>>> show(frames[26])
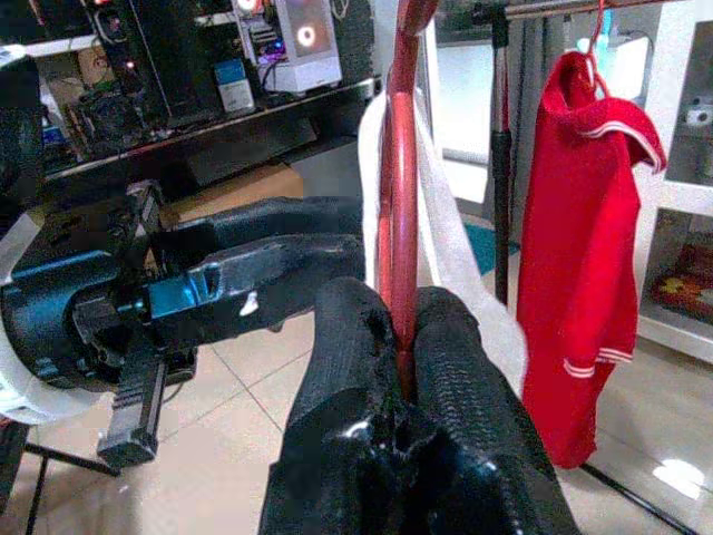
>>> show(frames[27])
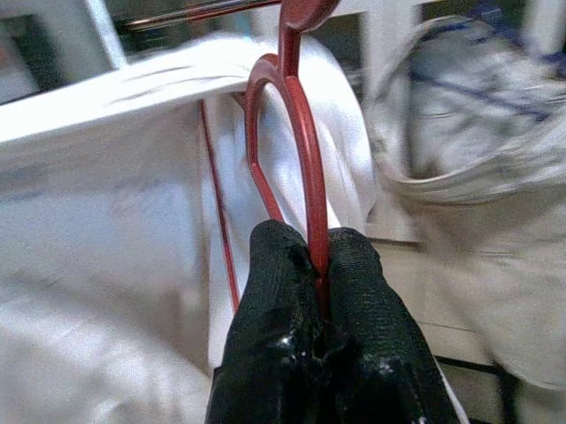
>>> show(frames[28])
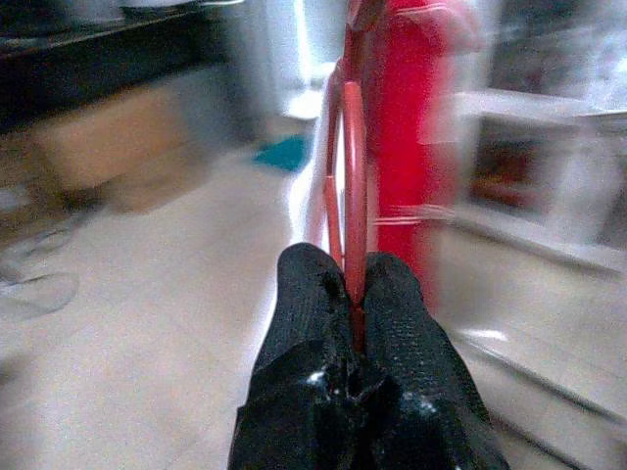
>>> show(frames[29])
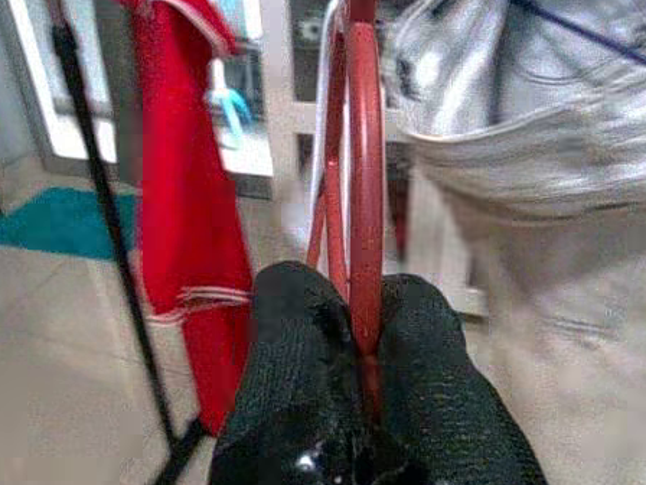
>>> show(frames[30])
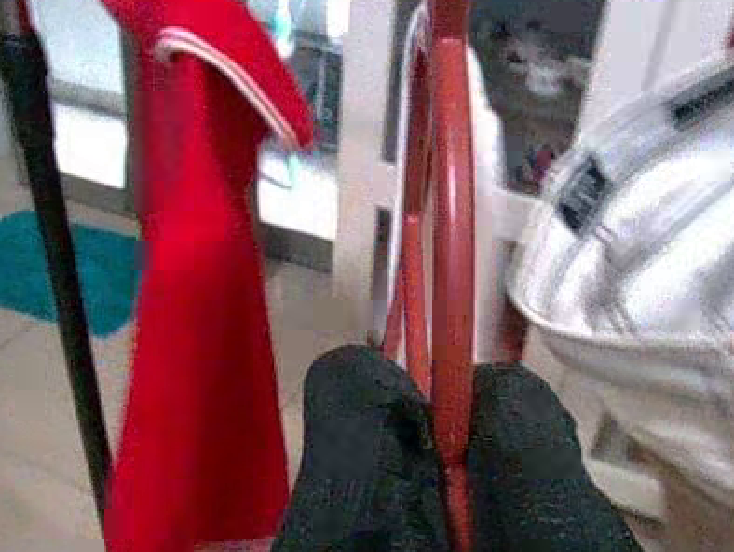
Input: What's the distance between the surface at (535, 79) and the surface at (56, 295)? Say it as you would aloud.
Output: Fifty-nine centimetres
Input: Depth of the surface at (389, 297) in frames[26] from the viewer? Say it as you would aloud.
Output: Eleven centimetres
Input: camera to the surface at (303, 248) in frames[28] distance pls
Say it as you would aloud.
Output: Nine centimetres
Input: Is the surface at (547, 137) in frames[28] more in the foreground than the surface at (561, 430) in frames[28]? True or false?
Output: False
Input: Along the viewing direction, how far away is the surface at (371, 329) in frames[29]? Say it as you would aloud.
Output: Eight centimetres
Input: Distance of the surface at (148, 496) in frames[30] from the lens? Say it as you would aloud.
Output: Thirty-one centimetres
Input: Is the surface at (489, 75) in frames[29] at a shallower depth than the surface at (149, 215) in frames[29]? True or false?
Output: False
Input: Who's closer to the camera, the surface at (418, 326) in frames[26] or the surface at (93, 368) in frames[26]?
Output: The surface at (418, 326) in frames[26]
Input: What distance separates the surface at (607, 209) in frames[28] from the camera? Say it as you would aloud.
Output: Ninety-four centimetres
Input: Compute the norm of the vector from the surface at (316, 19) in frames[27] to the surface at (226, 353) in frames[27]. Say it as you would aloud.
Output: Seven centimetres
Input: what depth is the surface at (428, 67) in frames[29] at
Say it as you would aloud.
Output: Forty-six centimetres
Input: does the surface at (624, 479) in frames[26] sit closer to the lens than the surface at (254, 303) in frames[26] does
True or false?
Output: False
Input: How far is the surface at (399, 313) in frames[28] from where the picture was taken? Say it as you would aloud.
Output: Seven centimetres
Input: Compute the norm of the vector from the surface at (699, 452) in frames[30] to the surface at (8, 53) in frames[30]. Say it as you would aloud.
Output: Forty-five centimetres
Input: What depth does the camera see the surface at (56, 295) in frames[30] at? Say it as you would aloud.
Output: Fifty-seven centimetres
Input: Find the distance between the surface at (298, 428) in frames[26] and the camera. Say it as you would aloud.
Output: Six centimetres
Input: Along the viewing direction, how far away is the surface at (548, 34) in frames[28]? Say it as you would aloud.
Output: Ninety centimetres
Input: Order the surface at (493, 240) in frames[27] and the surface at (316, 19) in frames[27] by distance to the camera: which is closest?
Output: The surface at (316, 19) in frames[27]
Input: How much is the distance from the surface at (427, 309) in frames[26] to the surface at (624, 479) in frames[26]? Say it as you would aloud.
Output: One hundred two centimetres
